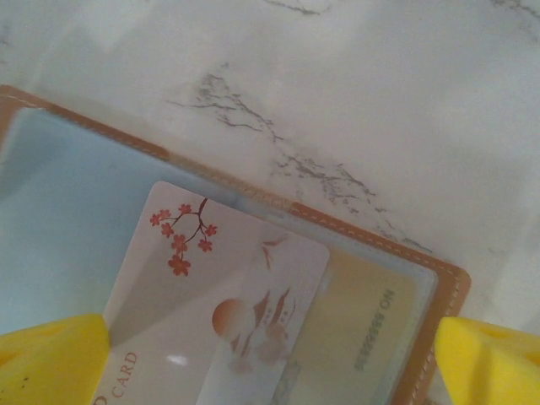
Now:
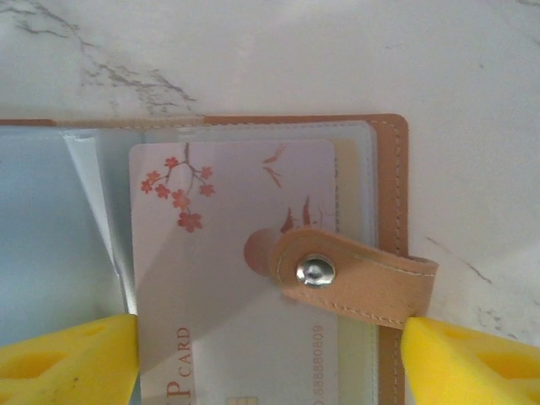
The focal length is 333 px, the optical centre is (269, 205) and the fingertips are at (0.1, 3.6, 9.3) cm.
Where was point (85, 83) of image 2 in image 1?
[274, 173]
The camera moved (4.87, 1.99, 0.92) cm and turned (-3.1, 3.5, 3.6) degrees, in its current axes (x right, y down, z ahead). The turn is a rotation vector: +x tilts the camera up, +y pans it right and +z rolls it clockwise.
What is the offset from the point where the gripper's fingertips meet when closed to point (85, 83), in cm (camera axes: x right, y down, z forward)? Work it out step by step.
In image 1: (274, 173)
Lens distortion: small
With the camera's turn undone = (274, 173) rotated by (3.1, -3.5, -3.6) degrees = (251, 155)
Disparity in x = 251 - 85 = 166 px
Pixels from centre = 251 - 269 = -18 px
Depth = (focal length * move right - pixels from centre * move ahead) / disparity = (333 * 4.87 - (-18) * 0.92) / 166 = (1621.71 - (-16.56)) / 166 = 1638.27 / 166 = 9.9 cm
Right of the camera = (x - centre x) * depth / focal length = (85 - 269) * 9.9 / 333 = -5.5 cm
Down from the camera = (y - centre y) * depth / focal length = (83 - 205) * 9.9 / 333 = -3.6 cm
Offset = (right, down, depth) - fingertips = (-5.5, -3.6, 9.9) - (0.1, 3.6, 9.3) = (-5.6, -7.2, 0.6) cm
If I closed now, would that point be between the fingertips? no
